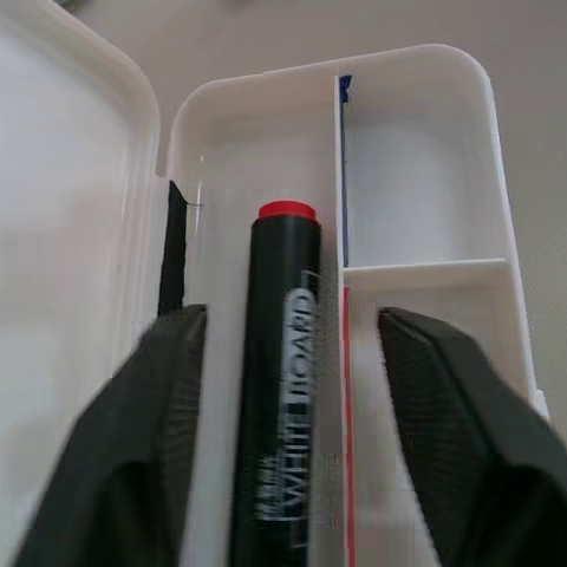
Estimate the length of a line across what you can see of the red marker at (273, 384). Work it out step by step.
Real size ≈ 1.7 cm
Edges: (241, 383), (313, 386)
Size in the image = √((313 - 241)² + (386 - 383)²) = 72 px
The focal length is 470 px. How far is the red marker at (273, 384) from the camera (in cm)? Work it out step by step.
Depth = focal length × real size / size in the image = 470 × 1.7 / 72 = 11.1 cm
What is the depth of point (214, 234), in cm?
13.9
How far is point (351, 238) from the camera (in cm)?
12.7
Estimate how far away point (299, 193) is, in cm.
13.5
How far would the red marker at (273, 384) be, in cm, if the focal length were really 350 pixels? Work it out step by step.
Depth = focal length × real size / size in the image = 350 × 1.7 / 72 = 8.3 cm
